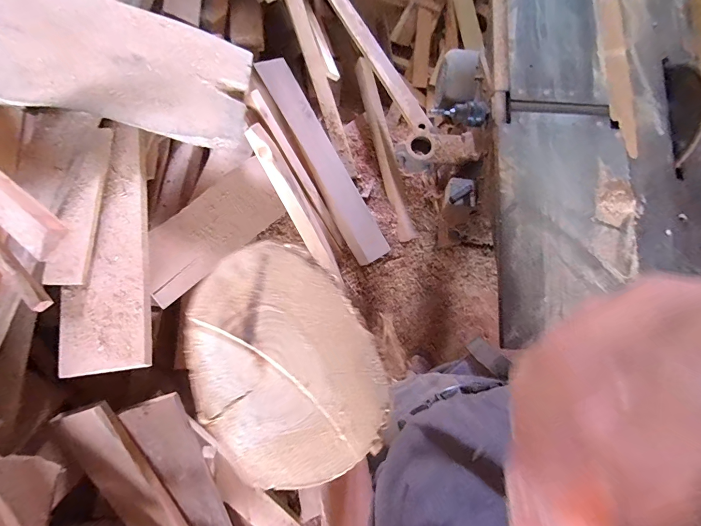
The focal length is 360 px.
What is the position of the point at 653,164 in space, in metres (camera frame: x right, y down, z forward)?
(0.615, -0.201, 0.722)

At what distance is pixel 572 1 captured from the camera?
0.803m

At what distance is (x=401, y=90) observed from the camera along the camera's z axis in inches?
46.99

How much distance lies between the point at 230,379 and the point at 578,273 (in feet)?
2.305

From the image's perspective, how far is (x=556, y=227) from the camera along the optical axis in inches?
27.22

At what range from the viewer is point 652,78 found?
0.767m

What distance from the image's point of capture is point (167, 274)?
965 mm

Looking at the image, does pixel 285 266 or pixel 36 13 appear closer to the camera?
pixel 285 266

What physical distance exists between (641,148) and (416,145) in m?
0.506

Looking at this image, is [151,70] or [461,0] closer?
[151,70]

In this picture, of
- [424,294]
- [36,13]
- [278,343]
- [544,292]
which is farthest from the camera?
[424,294]

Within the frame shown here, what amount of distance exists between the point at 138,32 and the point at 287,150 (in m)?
0.458

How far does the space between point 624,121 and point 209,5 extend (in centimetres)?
133.0

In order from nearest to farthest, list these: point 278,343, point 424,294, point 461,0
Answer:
point 278,343
point 424,294
point 461,0

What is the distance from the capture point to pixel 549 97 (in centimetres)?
75.8

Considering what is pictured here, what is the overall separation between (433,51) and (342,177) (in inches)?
33.28

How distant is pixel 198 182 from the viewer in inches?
44.24

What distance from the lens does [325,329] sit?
16.7 cm

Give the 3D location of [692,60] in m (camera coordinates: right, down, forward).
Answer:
(0.714, -0.423, 0.742)

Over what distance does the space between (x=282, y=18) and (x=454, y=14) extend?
0.753 m

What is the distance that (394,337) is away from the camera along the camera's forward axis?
1.332 metres

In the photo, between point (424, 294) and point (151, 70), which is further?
point (424, 294)

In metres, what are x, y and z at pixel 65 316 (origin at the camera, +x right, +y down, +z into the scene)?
(-0.715, 0.134, 0.893)
